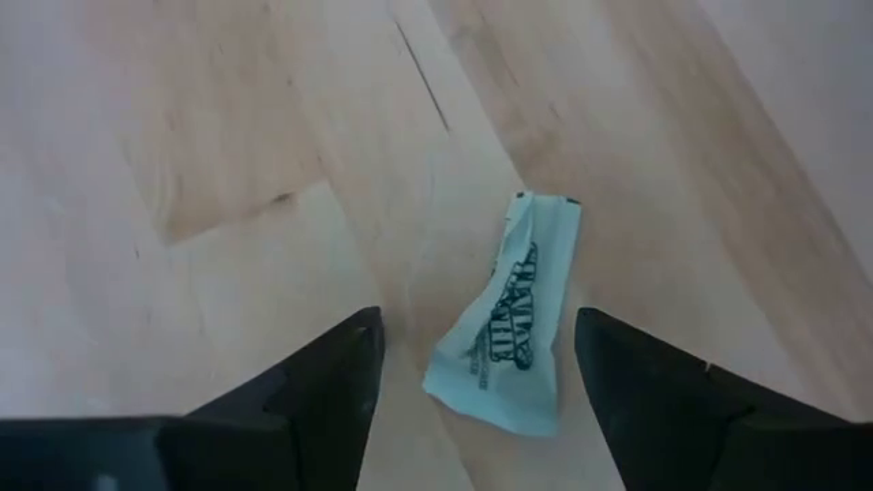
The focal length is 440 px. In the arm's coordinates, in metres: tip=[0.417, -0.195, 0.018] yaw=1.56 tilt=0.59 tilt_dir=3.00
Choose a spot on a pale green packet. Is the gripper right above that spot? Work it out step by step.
Pale green packet: at (489, 375)
Going straight down, the gripper lands at: (481, 326)
Offset right in the image ≈ 0.001 m
Offset up in the image ≈ -0.011 m
Image right, in the arm's axes = (cos(yaw), sin(yaw)) = (cos(1.56), sin(1.56)) = (0.011, 1.000)
Image up, in the arm's axes = (-sin(yaw), cos(yaw)) = (-1.000, 0.011)
Move = offset right × image right + offset up × image up = 0.001 × (0.011, 1.000) + (-0.011) × (-1.000, 0.011) = (0.011, 0.001) m
Goal = tip + move = (0.417, -0.195) + (0.011, 0.001) = (0.428, -0.194) m
Distance to move = √(0.011² + 0.001²) = 0.011 m
Lined up (within 0.02 m)? 0.011 < 0.02, so yes
